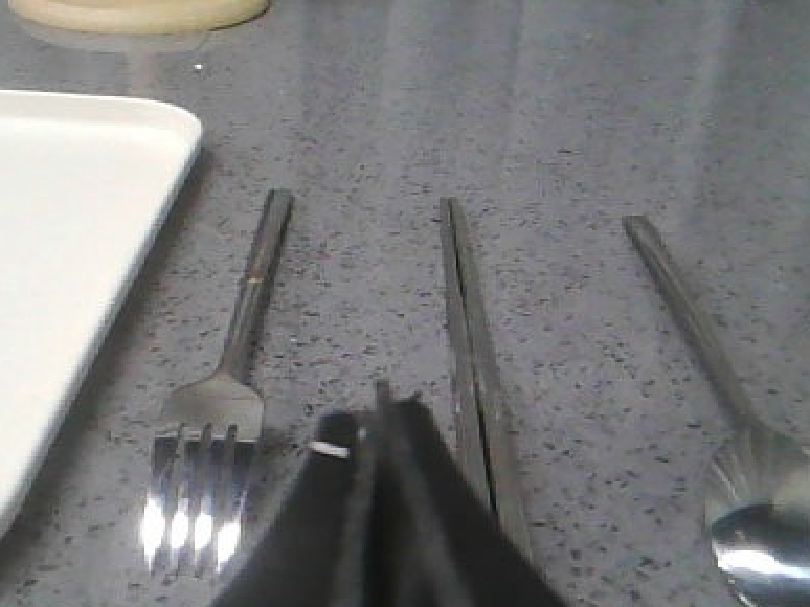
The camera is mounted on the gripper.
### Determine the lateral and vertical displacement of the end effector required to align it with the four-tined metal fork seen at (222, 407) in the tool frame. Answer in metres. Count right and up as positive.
-0.036, -0.058

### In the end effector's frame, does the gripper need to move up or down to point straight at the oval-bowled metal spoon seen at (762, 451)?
down

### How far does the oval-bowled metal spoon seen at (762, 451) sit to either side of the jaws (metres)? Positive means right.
+0.094

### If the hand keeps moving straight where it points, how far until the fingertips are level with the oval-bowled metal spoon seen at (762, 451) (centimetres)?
11.8

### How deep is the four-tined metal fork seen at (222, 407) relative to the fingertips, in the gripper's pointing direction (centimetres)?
11.1

